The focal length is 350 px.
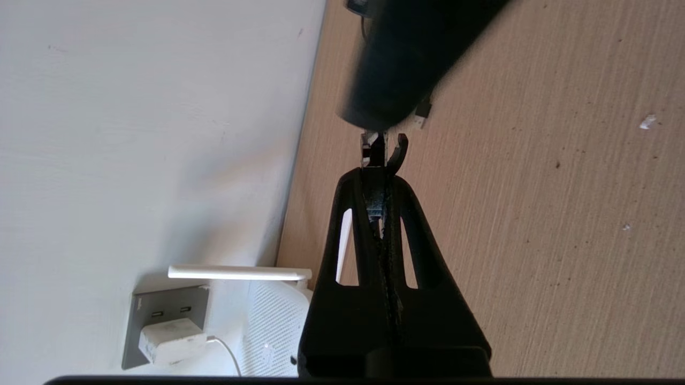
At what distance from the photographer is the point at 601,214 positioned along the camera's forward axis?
27.1 centimetres

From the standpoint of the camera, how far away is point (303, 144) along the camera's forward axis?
49.0 centimetres

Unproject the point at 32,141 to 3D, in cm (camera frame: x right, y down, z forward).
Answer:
(-26.5, -4.7, 29.5)

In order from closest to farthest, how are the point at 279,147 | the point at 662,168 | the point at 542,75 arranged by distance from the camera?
the point at 662,168
the point at 542,75
the point at 279,147

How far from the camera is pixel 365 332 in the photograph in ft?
0.246

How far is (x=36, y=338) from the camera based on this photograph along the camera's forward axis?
1.067ft

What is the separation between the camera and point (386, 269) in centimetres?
9.4

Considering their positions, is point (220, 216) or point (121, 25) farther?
point (220, 216)

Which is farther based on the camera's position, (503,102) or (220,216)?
(220,216)

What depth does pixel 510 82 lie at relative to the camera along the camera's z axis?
0.319m

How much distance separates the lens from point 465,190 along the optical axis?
0.337 meters

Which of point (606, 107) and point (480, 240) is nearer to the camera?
point (606, 107)

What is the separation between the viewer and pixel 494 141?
323mm

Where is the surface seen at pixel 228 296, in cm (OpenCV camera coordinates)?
(-15.5, 13.4, 47.1)

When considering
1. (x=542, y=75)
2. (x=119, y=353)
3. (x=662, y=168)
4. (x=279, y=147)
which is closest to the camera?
(x=662, y=168)

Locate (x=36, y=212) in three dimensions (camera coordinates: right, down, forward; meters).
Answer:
(-0.271, 0.013, 0.306)

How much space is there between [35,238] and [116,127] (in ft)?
0.397

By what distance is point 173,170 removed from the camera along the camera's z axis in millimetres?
384

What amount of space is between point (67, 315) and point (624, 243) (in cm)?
49.5

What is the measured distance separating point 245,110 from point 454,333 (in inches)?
16.15

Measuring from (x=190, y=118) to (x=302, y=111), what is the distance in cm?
15.8

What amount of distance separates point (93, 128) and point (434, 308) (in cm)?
36.4

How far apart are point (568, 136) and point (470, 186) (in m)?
0.089
